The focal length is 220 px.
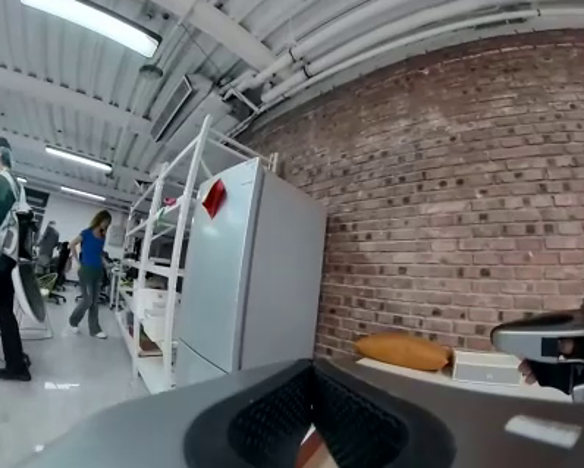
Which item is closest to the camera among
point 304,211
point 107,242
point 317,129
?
point 304,211

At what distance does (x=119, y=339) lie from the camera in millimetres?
2245

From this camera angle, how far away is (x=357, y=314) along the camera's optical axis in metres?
1.06

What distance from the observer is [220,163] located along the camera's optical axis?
1.63 meters

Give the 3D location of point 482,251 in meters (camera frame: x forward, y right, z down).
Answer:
(0.735, 0.791, 0.059)

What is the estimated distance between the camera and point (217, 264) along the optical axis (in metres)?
0.88

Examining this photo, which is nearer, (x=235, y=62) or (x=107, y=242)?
(x=235, y=62)

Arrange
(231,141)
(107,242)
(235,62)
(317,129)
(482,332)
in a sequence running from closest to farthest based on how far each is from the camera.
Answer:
(482,332) → (231,141) → (317,129) → (235,62) → (107,242)

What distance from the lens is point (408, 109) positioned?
1120mm

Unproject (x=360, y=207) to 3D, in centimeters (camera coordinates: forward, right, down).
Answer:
(119.9, 37.8, -15.2)

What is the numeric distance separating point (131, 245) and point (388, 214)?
3950 millimetres

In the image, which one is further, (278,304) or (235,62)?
(235,62)

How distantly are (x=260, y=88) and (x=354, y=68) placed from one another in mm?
821

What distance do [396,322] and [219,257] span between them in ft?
2.77

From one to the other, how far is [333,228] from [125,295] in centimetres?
259.2

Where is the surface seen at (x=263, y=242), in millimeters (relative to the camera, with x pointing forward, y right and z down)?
(879, -114, 34)

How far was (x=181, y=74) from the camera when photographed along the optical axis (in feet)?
6.42

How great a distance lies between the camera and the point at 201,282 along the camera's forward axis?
94.4cm

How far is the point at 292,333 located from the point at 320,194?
87.2 centimetres

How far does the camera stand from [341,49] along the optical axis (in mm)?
1230

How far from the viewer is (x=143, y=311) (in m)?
1.44

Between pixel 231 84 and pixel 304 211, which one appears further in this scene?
pixel 231 84

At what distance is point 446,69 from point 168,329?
2.17 metres
